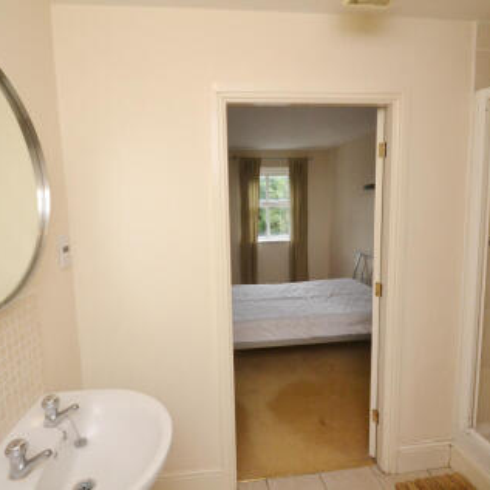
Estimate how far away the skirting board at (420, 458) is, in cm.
171.3
